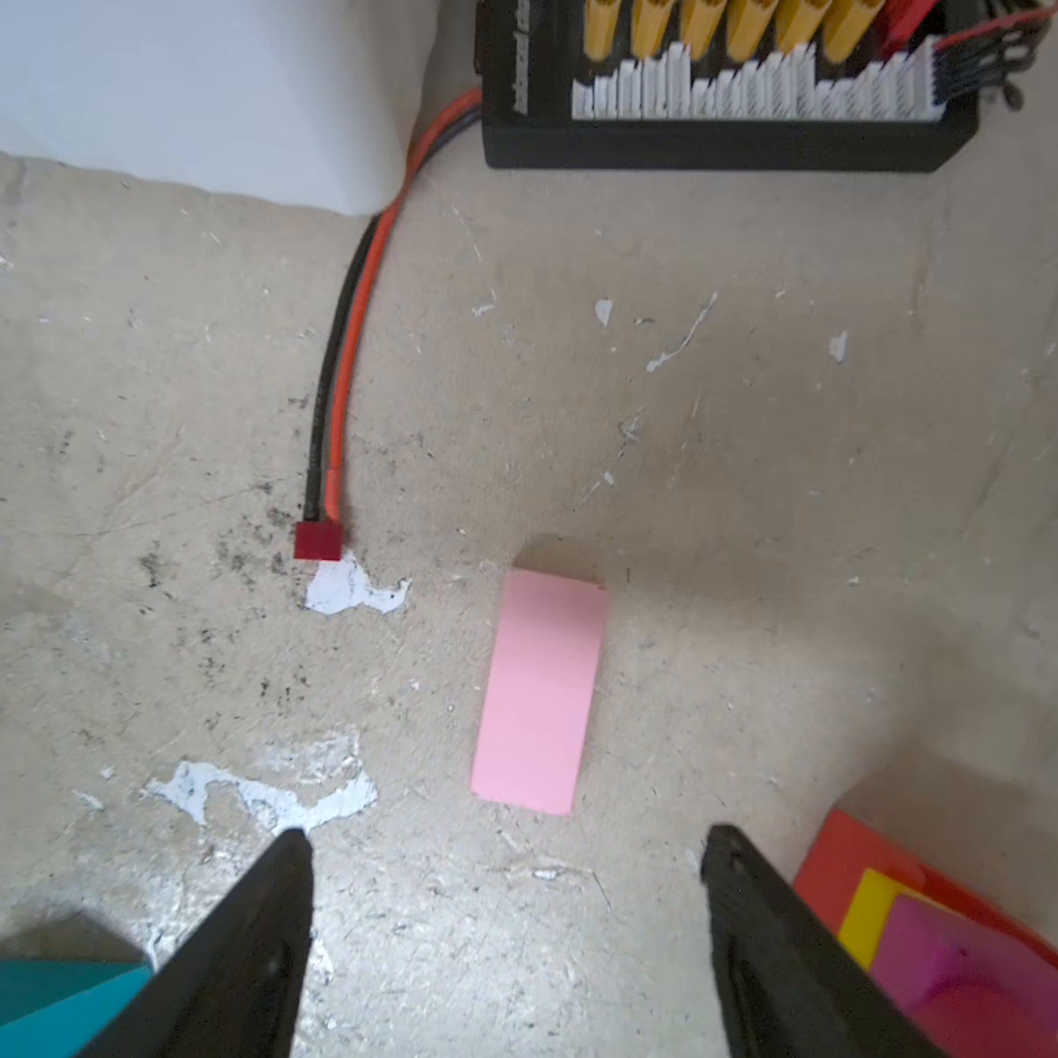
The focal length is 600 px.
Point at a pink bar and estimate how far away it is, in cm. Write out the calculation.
Location: (535, 690)
Edges: (489, 683), (591, 701)
Size in pixels = √((591 - 489)² + (701 - 683)²) = 104 px
True size ≈ 2.9 cm
Distance = focal length × true size / size in pixels = 600 × 2.9 / 104 = 16.7 cm
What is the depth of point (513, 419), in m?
0.182
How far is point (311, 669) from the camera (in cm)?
18.1
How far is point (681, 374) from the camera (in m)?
0.181
